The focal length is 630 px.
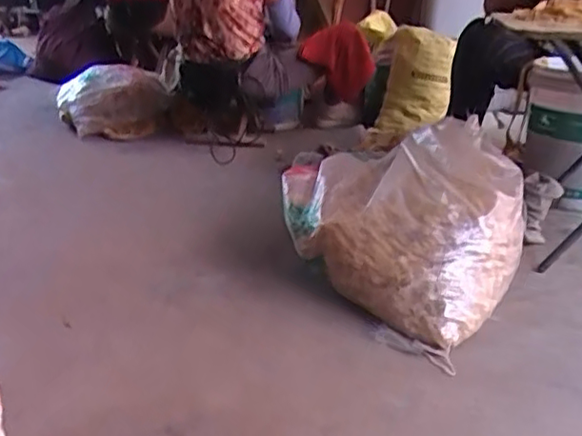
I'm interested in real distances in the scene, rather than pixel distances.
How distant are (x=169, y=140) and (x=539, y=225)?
1.384 m

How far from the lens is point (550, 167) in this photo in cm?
167.0

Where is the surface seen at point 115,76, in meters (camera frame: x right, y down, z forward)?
(-0.772, -0.623, 2.782)

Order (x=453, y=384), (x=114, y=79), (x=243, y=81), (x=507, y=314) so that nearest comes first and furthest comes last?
(x=453, y=384) → (x=507, y=314) → (x=243, y=81) → (x=114, y=79)

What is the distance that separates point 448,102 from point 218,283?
59.61 inches

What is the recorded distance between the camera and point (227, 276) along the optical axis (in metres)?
1.359

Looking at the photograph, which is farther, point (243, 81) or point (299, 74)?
point (299, 74)

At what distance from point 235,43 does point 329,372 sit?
144.0 centimetres

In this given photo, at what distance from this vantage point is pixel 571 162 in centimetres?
154.4

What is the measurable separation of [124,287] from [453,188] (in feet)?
2.347

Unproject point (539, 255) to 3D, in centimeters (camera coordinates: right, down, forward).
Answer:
(53.9, 8.2, 136.3)

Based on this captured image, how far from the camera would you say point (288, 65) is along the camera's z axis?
2.417m

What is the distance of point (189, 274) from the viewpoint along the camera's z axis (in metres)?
1.387

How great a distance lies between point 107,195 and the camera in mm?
2028

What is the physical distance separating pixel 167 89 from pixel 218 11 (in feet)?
1.832

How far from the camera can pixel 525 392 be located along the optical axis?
38.51 inches

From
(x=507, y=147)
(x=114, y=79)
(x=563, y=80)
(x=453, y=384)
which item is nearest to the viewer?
(x=453, y=384)

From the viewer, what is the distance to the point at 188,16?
205.4 cm

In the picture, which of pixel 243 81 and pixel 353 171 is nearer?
pixel 353 171

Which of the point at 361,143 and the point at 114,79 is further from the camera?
the point at 114,79

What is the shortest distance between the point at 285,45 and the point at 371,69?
0.381 m

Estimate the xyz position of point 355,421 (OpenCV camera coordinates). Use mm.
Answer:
(94, 295, 914)

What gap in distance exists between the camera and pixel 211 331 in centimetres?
114.5
